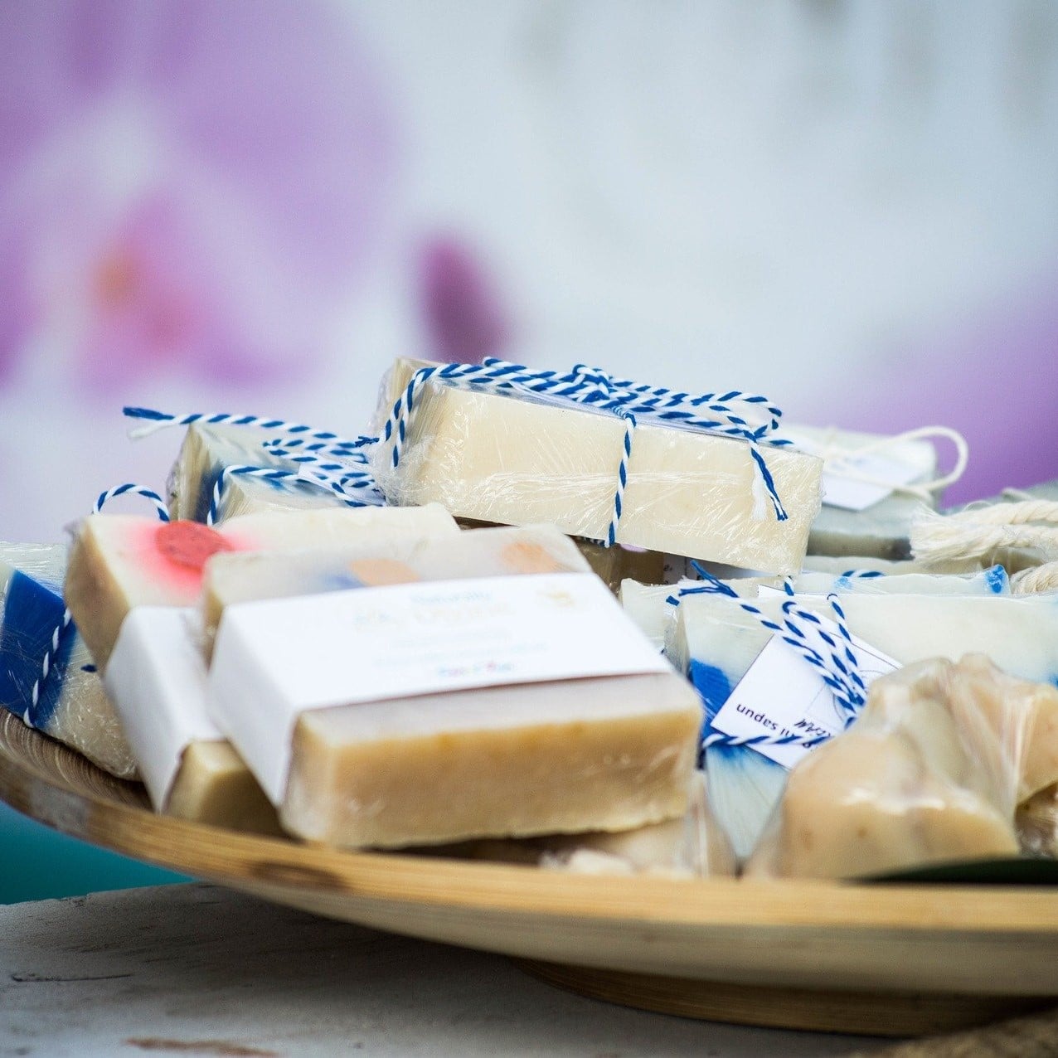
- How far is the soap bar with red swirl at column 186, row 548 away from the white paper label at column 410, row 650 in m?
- 0.061 m
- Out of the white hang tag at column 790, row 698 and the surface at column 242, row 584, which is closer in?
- the surface at column 242, row 584
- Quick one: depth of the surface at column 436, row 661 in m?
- 0.313 m
